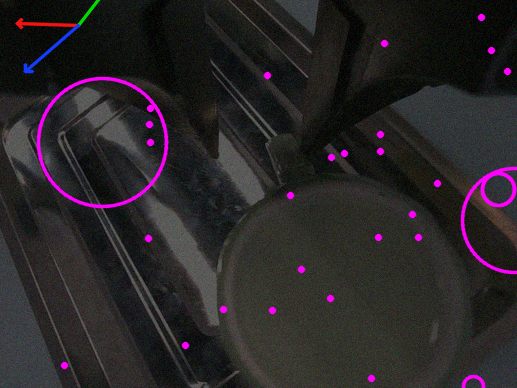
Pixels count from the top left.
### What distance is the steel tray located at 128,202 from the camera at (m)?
0.223

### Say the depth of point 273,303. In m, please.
0.099

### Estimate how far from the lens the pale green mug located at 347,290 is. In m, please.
0.097

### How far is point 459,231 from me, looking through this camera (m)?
0.175

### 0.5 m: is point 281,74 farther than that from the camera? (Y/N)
N

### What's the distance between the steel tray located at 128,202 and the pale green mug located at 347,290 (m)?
0.174

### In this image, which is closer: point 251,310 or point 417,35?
point 417,35

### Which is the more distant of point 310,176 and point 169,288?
point 169,288

